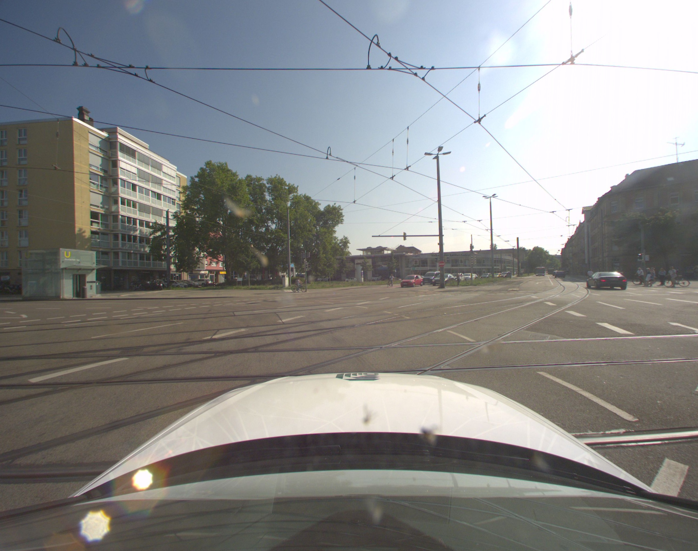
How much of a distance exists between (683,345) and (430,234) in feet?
74.7

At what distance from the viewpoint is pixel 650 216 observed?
38.4 meters

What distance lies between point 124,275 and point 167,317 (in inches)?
1680

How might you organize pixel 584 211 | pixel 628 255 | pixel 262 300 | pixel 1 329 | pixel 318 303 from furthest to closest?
pixel 584 211, pixel 628 255, pixel 262 300, pixel 318 303, pixel 1 329

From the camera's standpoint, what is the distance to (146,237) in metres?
43.3

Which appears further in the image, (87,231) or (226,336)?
(87,231)

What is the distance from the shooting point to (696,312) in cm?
859

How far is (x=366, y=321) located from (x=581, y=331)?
564 cm

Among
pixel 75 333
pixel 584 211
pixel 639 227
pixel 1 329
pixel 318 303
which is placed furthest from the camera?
pixel 584 211

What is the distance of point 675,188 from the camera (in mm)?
43412

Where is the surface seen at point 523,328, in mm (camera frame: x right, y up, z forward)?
(4512, -1436, 6960)

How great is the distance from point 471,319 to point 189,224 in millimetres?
41956

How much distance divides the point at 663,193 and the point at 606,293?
47.5 metres

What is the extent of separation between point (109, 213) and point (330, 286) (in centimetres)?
3480

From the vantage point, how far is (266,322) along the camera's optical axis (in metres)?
8.66

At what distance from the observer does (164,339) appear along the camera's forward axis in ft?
21.4

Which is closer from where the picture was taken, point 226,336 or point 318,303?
point 226,336

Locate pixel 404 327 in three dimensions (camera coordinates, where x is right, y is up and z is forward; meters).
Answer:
(1.42, -1.49, 7.34)

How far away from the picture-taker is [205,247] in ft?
144

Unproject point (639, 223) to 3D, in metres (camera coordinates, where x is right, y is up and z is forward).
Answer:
(46.43, 8.18, 42.52)

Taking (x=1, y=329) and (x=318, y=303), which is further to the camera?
(x=318, y=303)

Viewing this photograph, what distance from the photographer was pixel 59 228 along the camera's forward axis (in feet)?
113

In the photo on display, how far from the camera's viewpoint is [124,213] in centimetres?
3968
